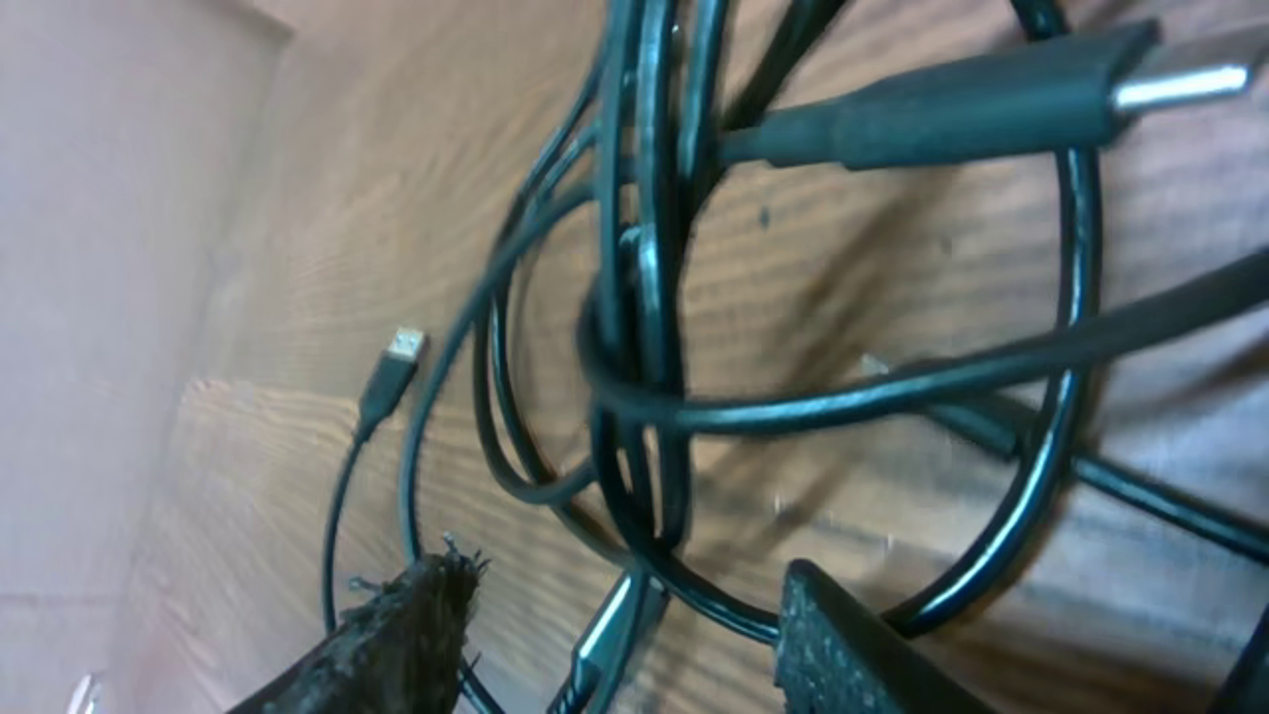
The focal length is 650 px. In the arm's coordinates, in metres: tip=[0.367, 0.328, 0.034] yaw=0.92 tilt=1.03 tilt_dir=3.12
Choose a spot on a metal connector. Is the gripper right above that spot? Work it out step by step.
Metal connector: pixel (407, 340)
Where the gripper would land: (790, 588)
Gap right in the picture ~ -0.173 m
Gap up in the picture ~ 0.096 m
Picture right, in the arm's axes = (cos(yaw), sin(yaw)) = (cos(0.92), sin(0.92)) = (0.606, 0.796)
Picture up, in the arm's axes = (-sin(yaw), cos(yaw)) = (-0.796, 0.606)
Move = gap right * picture right + gap up * picture up = -0.173 * (0.606, 0.796) + 0.096 * (-0.796, 0.606) = (-0.181, -0.080) m
New position = tip + move = (0.367, 0.328) + (-0.181, -0.080) = (0.186, 0.248) m
Length of the move = sqrt((-0.181)**2 + (-0.080)**2) = 0.198 m
Lined up (within 0.02 m)? 0.198 >= 0.02, so no
